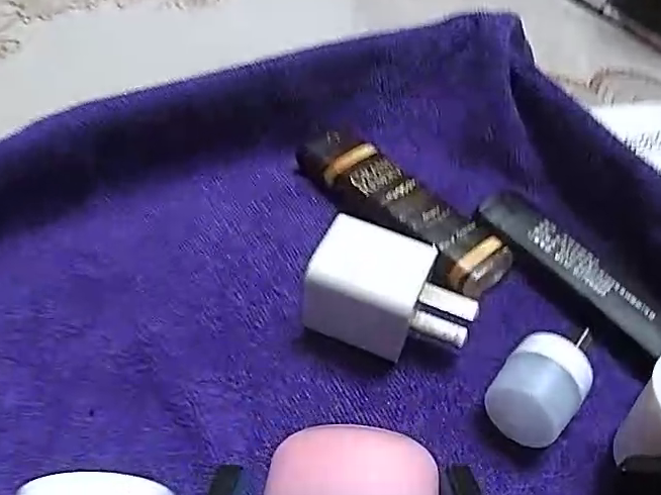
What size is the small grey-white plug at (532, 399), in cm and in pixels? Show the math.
Physical size ≈ 3.0 cm
Opposite edges: (508, 438), (570, 340)
Size in pixels = √((570 - 508)² + (438 - 340)²) = 116 px
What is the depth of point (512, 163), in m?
0.214
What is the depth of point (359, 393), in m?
0.164
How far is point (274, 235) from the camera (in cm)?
19.3
